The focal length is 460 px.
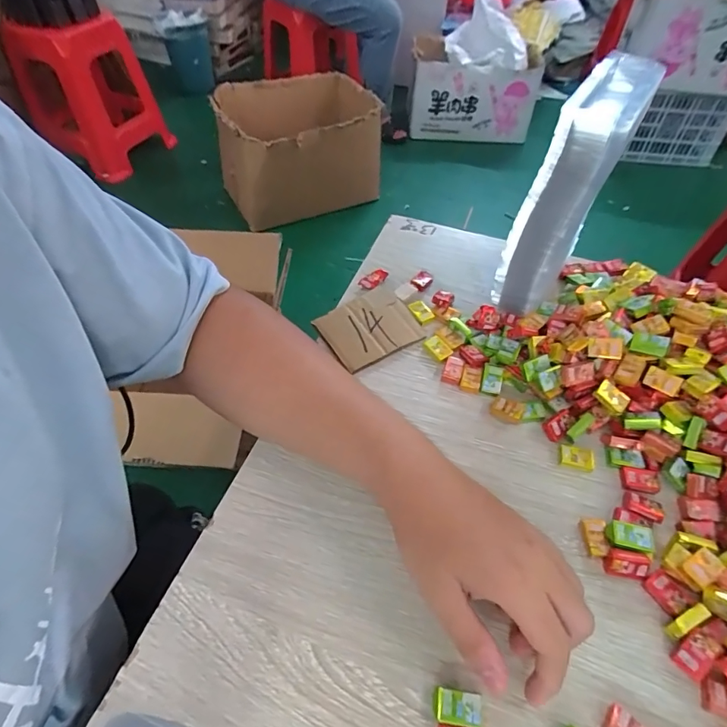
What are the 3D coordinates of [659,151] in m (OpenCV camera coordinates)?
(1.293, -0.928, 1.992)

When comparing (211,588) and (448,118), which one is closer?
(211,588)

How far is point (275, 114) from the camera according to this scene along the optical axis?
1710 millimetres

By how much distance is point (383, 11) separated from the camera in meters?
1.720

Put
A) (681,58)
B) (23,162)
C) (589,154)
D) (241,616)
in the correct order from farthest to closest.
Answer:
(681,58) > (589,154) > (241,616) > (23,162)

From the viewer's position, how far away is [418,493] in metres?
0.293

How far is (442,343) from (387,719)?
29.8cm

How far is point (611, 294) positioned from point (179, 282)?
0.391 meters

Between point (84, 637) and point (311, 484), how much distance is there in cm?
19.7

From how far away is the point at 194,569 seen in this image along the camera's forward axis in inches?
12.40

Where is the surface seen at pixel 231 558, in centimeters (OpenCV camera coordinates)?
(-9.3, 13.7, 32.1)

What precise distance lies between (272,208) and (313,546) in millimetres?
1658

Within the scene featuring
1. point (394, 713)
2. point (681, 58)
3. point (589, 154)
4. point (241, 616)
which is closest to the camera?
point (394, 713)

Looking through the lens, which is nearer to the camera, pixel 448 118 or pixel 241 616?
pixel 241 616

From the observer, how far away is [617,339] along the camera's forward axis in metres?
0.386

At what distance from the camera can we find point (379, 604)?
305mm

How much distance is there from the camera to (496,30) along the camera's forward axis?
201.7 cm

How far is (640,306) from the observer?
1.366 ft

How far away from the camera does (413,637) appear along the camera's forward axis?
29.4cm

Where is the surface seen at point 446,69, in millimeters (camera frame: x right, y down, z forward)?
(347, -1227, 1901)

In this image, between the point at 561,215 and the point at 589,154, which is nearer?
the point at 589,154

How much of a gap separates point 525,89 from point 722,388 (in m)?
2.036

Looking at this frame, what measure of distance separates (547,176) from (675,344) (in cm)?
18.2
